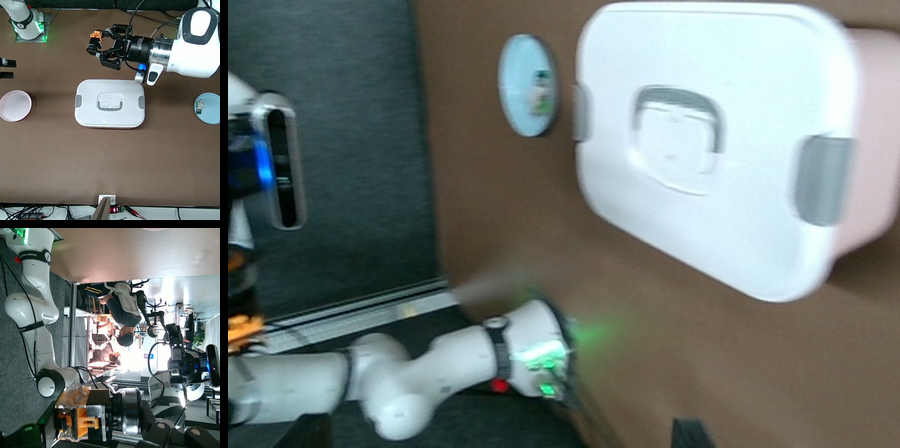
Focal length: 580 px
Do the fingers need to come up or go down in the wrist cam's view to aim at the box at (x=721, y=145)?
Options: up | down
up

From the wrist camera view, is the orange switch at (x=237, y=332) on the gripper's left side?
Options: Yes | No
Yes

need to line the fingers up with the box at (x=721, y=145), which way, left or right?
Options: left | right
right

